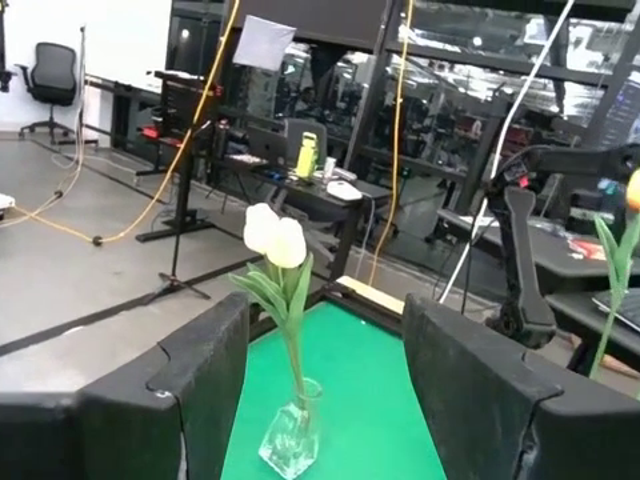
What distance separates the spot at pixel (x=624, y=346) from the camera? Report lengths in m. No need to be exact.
Roughly 1.0 metres from the viewpoint.

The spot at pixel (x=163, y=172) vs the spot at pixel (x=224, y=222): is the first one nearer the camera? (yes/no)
no

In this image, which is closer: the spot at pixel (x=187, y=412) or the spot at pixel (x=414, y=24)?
Pretty sure it's the spot at pixel (x=187, y=412).

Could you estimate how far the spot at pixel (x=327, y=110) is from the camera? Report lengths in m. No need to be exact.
Estimated at 3.8 metres.

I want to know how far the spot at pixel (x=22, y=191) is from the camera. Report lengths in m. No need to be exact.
3.4 metres, roughly.

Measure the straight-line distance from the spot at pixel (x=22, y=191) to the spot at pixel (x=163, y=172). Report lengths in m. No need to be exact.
Approximately 1.5 metres.

